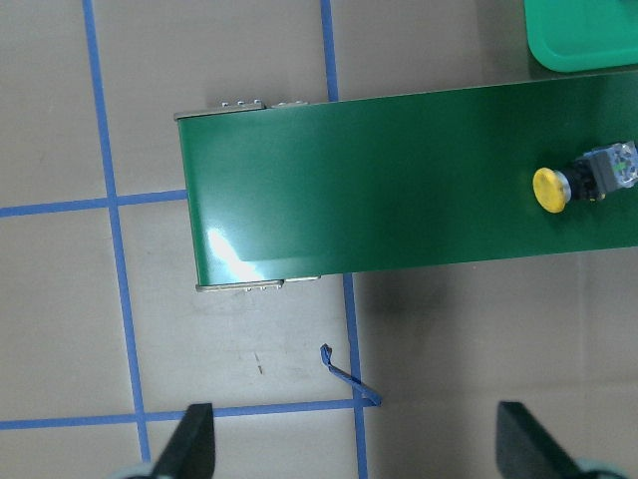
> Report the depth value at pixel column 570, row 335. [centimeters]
48 cm
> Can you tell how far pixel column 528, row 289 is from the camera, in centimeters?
48 cm
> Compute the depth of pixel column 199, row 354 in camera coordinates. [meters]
0.50 m
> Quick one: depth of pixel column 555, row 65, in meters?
0.43 m
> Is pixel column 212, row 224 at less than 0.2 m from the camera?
no
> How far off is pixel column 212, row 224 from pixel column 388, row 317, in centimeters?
21 cm
